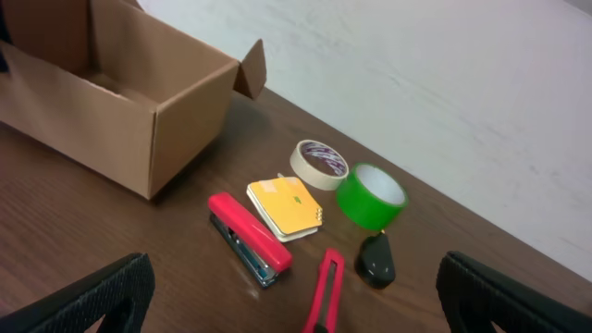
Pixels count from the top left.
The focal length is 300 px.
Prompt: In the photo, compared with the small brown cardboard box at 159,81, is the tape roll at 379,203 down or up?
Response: Down

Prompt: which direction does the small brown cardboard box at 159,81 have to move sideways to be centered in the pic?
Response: Right

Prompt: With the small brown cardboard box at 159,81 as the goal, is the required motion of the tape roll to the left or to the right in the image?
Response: Left

